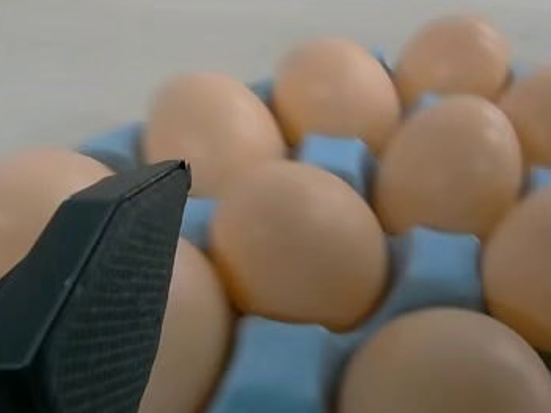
From this vantage point, how far off is pixel [16, 184]? A rough figure will do.
=> 6 inches
how far away is pixel [346, 294] from the camera in this shot
A rough figure will do.
=> 5 inches
From where this photo was taken, how far away is pixel [452, 167]? A rough figure will do.
=> 6 inches
distance from camera to pixel [197, 281]? A rough figure will do.
=> 5 inches
Pixel [200, 96] and pixel [69, 365]: which of them is farther from the lens?
=> Pixel [200, 96]
Estimate depth: pixel [41, 274]. A rough figure will do.
=> 3 inches
